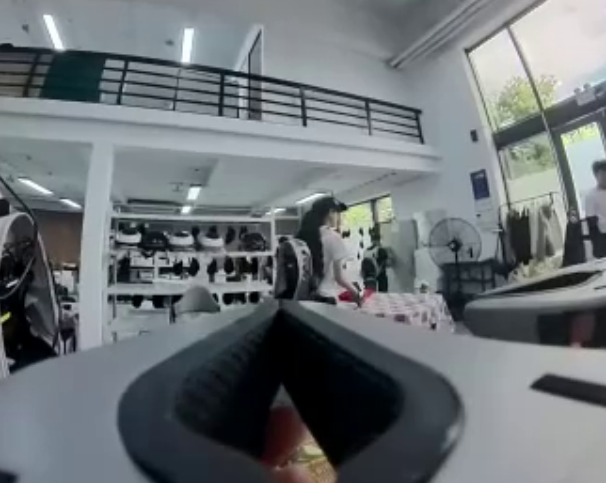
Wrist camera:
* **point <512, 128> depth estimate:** 390.0 centimetres
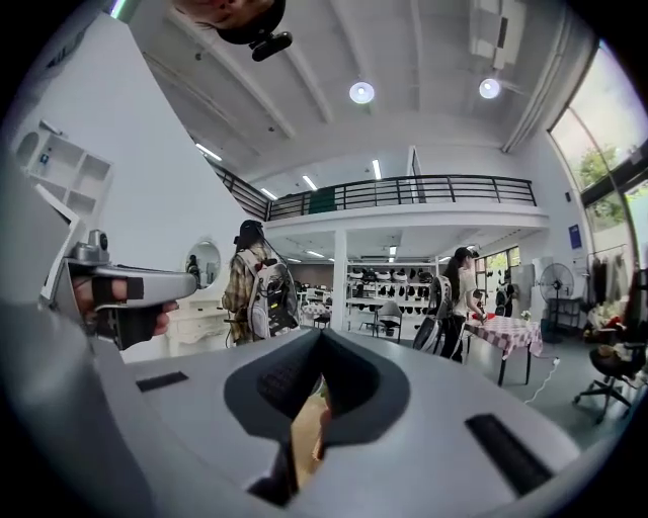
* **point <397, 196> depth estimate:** 354.6 centimetres
